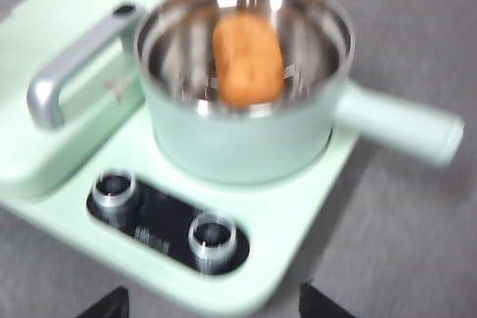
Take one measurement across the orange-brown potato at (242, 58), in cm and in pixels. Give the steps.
Actual size ≈ 4.7 cm
Edge pixels: (216, 62), (281, 54)
Apparent size = √((281 − 216)² + (62 − 54)²) = 65 px
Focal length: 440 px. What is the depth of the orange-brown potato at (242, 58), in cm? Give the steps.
Depth = focal length × actual size ÷ apparent size = 440 × 4.7 ÷ 65 = 31.8 cm
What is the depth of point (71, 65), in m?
0.331
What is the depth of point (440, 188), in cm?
40.0
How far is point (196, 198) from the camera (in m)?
0.340
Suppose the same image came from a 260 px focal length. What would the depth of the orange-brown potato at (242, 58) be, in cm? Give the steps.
Depth = focal length × actual size ÷ apparent size = 260 × 4.7 ÷ 65 = 18.8 cm
